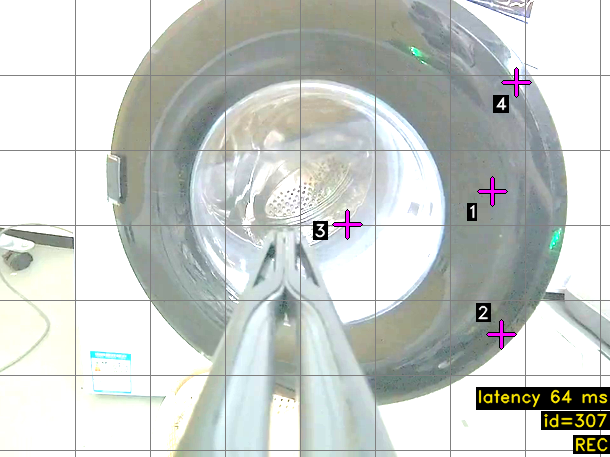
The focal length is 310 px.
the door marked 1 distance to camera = 31.4 cm
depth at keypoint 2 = 33.4 cm
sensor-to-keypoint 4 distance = 26.0 cm
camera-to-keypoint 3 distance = 52.3 cm
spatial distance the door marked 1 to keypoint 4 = 10.3 cm
